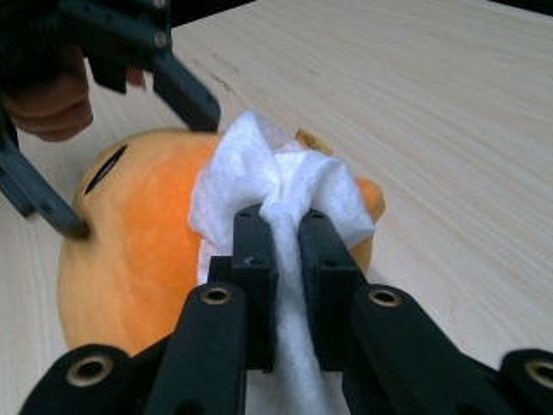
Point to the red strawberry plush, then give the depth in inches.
There isn't a red strawberry plush in this view.
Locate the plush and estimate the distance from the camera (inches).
(132,249), 4.0 inches
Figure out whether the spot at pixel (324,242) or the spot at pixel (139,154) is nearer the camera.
the spot at pixel (324,242)
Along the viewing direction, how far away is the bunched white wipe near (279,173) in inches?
around 3.9 inches
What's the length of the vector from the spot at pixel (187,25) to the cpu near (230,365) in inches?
I can't spot any cpu.
